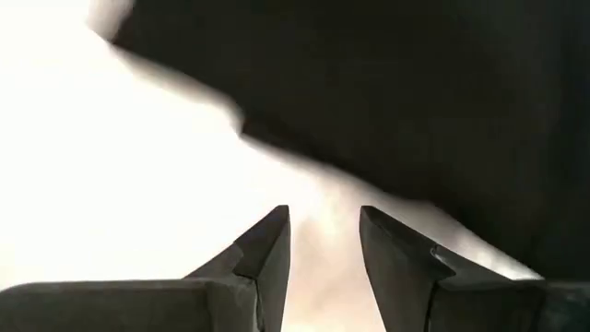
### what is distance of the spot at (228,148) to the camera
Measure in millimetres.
Close to 143 millimetres.

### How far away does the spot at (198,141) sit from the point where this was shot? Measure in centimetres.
It's about 14.3 centimetres away.

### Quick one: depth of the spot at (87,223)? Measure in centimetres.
Close to 13.7 centimetres.

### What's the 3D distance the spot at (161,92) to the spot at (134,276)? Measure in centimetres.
Around 8.7 centimetres.

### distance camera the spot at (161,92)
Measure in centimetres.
The spot at (161,92) sits about 14.3 centimetres away.

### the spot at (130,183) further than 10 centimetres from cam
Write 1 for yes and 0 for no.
1

